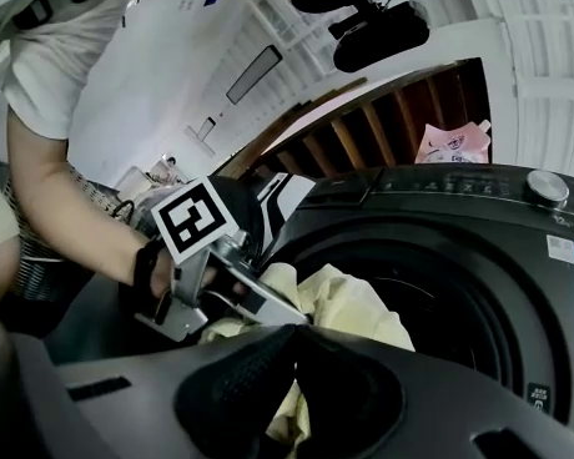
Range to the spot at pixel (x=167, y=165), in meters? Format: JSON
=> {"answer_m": 5.017}
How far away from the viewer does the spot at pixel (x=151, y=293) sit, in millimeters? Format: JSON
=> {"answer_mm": 160}
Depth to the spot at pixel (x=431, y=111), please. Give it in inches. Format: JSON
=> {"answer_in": 45.4}
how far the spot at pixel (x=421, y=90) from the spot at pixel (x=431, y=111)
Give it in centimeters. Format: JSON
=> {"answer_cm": 19.6}
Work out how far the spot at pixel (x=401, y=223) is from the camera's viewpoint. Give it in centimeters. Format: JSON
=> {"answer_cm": 25.4}
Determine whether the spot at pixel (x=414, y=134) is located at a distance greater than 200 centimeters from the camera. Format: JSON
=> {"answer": false}
